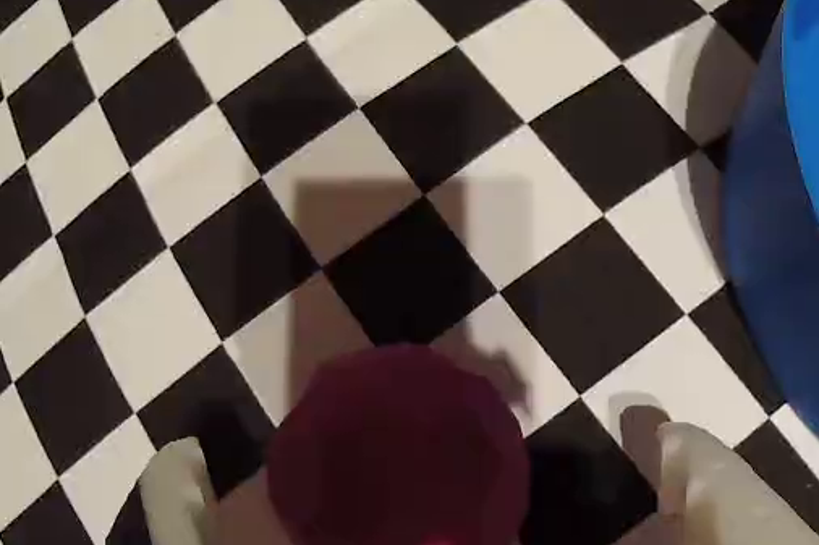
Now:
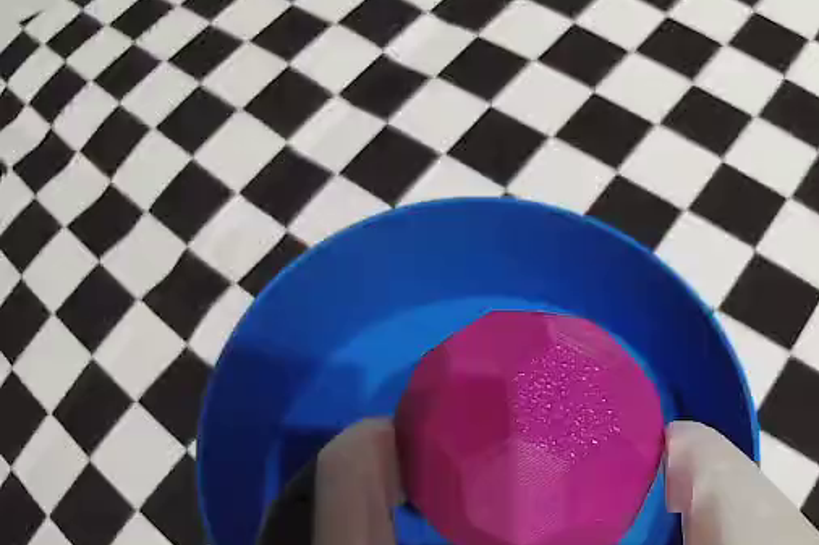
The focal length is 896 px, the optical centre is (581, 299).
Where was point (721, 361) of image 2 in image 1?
out of view
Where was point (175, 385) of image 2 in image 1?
out of view
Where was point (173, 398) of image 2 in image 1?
out of view
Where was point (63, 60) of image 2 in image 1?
out of view
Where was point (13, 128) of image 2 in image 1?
out of view
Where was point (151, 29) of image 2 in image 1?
out of view
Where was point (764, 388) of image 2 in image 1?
out of view
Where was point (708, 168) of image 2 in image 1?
out of view
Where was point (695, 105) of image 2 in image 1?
out of view
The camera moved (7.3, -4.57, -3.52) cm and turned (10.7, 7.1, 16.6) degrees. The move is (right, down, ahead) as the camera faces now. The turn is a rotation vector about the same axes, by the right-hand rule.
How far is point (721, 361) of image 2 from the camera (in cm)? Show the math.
Match in image 1: out of view, so can't triangulate
Depth by eye ≈ 16.1 cm
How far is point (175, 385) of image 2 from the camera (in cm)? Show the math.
Match in image 1: out of view, so can't triangulate
Depth by eye ≈ 19.3 cm
